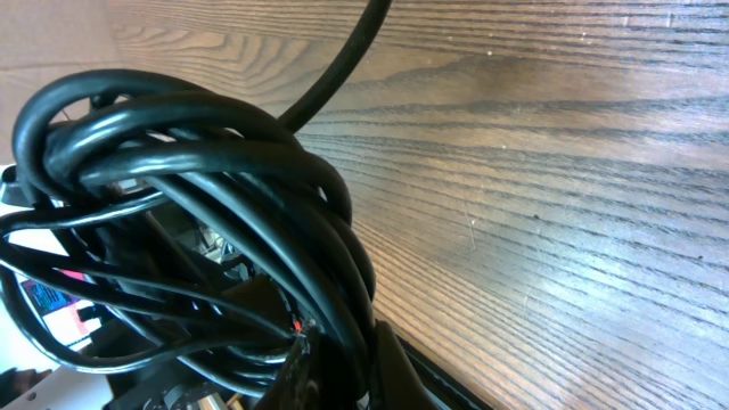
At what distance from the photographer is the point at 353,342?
0.08 metres

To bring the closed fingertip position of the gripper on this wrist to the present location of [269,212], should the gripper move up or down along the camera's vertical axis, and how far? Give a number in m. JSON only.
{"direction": "up", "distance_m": 0.033}

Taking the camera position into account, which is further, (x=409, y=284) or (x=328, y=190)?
(x=409, y=284)

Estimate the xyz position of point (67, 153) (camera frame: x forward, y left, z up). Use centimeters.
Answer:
(7.8, 6.3, 1.1)

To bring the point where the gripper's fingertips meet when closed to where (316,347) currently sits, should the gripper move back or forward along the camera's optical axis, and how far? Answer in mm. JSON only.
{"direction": "back", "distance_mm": 18}

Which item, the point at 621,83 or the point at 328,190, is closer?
the point at 328,190

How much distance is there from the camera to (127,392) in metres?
0.24

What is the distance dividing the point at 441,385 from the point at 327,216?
220 mm

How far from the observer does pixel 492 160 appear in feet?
0.57

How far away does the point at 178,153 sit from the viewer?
2.80 inches

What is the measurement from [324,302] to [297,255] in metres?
0.01

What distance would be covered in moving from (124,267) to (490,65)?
0.16 m

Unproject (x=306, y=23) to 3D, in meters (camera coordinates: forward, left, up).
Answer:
(0.243, 0.036, 0.119)

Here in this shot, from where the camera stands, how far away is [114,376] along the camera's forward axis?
0.820 feet

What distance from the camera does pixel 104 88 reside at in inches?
3.24

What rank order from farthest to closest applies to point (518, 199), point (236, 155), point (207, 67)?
1. point (207, 67)
2. point (518, 199)
3. point (236, 155)

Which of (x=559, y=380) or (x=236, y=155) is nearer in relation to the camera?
(x=236, y=155)

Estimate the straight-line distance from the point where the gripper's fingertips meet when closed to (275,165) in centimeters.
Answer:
5.0

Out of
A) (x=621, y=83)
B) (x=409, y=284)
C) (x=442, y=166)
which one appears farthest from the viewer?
(x=409, y=284)

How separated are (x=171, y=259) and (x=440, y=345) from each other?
18.8cm

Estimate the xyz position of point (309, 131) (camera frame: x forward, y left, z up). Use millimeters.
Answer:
(282, 40, 55)

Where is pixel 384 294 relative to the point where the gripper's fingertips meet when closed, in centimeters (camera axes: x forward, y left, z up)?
(18.4, -1.8, -3.4)

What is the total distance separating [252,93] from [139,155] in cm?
27.8

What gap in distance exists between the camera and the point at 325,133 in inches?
10.54

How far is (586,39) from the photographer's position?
131mm

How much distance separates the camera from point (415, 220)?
227 millimetres
